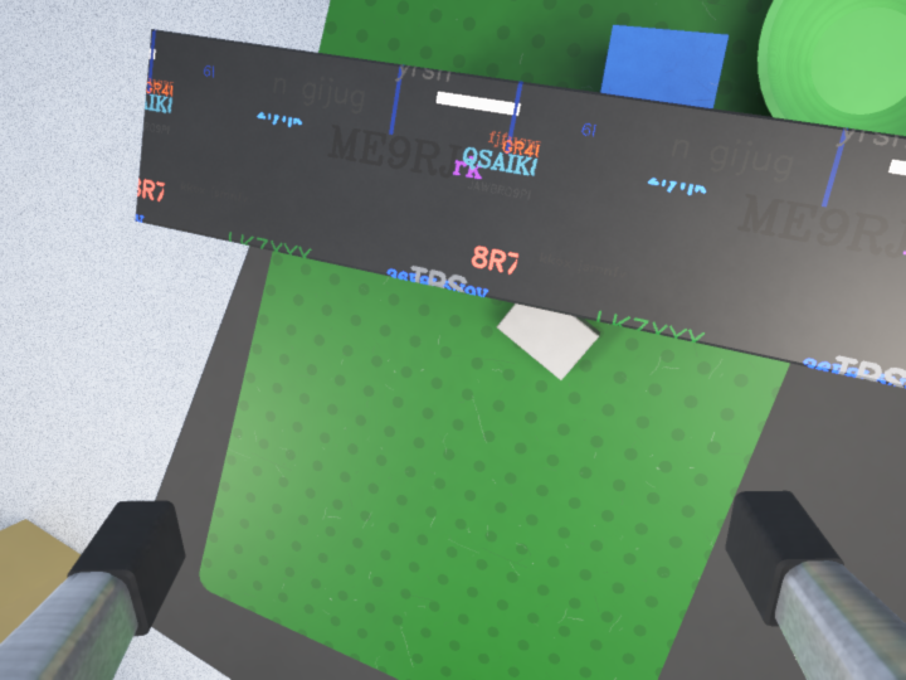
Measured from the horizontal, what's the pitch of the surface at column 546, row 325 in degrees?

0 degrees

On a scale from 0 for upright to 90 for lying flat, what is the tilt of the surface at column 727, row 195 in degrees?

90 degrees

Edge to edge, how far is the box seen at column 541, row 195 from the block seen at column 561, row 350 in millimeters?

11 mm

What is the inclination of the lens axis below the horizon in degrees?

73 degrees

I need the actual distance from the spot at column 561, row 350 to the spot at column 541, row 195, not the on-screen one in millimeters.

190 mm

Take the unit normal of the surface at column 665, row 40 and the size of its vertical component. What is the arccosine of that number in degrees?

0 degrees

